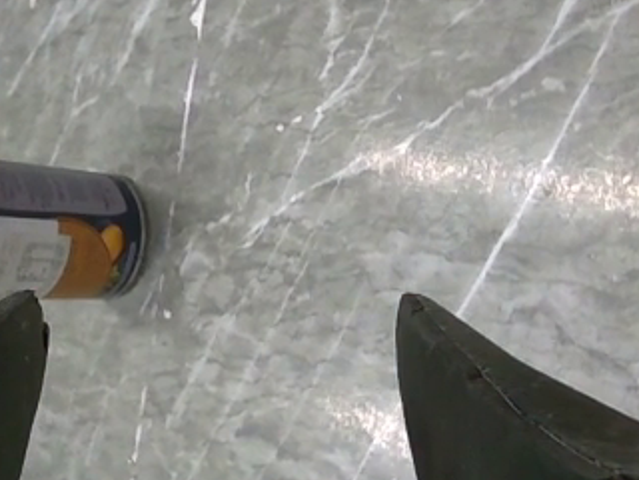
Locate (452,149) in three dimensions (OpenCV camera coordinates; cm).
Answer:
(5.3, -3.6, 32.0)

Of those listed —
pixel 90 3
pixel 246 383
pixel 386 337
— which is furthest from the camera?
pixel 90 3

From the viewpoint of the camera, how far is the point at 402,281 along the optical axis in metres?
0.331

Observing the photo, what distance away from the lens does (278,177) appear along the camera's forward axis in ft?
1.233

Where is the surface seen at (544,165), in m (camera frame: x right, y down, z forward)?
(0.082, -0.028, 0.296)

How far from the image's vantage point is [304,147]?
0.367 m

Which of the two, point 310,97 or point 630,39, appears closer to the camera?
point 630,39

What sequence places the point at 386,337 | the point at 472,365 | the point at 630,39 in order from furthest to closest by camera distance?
the point at 386,337, the point at 630,39, the point at 472,365

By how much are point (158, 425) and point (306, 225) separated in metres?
0.146

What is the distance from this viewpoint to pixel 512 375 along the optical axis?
10.3 centimetres

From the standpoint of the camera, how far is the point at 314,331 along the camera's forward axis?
359 mm

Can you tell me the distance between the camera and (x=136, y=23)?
0.450 m

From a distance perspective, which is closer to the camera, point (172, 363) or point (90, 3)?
point (172, 363)

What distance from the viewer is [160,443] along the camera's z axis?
1.377ft

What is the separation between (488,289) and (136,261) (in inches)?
8.00

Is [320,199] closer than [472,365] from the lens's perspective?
No

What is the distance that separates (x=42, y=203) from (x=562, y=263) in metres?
0.242

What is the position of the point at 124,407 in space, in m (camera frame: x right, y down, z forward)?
(-0.111, 0.095, 0.440)

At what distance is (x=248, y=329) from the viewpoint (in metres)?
0.384

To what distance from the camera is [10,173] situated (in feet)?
1.239

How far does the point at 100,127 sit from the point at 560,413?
1.369 feet

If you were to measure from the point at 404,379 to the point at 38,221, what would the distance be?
28.1cm

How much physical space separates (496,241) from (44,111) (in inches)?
13.05
